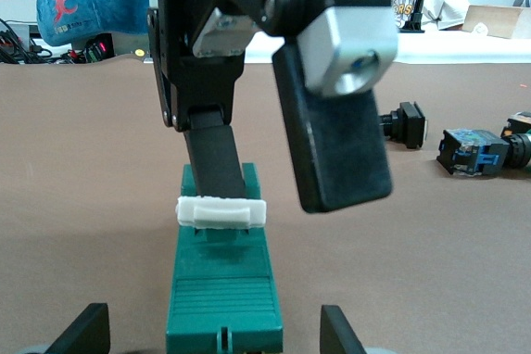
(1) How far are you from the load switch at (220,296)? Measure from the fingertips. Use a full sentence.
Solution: From the fingertips, the distance to the load switch at (220,296) comes to 3.0 centimetres.
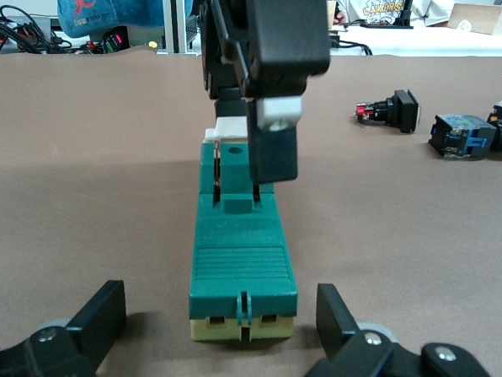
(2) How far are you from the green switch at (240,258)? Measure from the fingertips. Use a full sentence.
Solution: From the fingertips, the distance to the green switch at (240,258) comes to 3.6 centimetres.
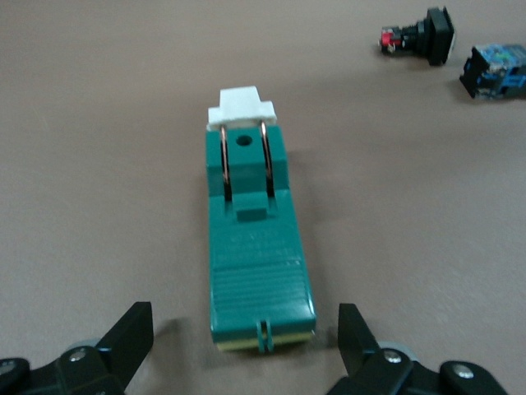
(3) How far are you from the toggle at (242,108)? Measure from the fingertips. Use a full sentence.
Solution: From the fingertips, the distance to the toggle at (242,108) comes to 11.6 centimetres.
